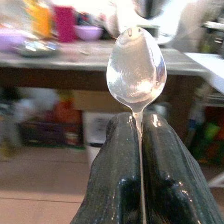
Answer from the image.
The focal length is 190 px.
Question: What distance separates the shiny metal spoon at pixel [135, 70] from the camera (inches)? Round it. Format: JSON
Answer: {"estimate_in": 5}

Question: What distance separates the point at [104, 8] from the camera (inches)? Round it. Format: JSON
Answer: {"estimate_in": 45}

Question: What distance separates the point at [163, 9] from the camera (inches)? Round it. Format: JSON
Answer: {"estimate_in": 37}

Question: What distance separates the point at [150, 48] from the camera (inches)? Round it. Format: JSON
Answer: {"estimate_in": 5}

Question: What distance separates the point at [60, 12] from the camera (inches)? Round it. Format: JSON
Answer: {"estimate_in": 34}

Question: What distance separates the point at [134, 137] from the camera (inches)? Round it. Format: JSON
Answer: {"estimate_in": 3}

